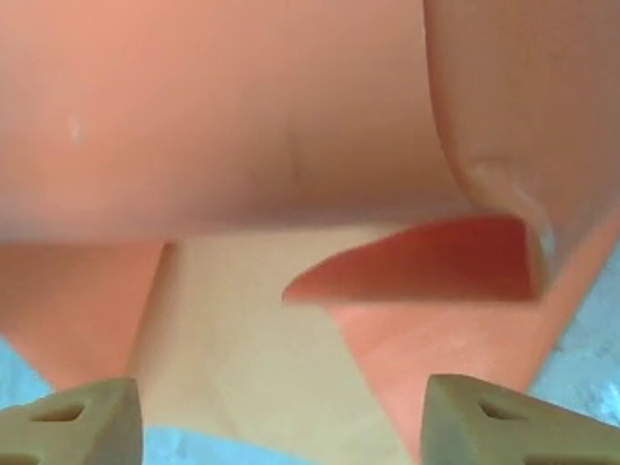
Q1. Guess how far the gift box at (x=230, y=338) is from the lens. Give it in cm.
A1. 20.1 centimetres

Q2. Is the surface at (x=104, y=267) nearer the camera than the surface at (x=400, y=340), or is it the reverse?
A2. The surface at (x=400, y=340)

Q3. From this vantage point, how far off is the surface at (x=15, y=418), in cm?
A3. 8.0 centimetres

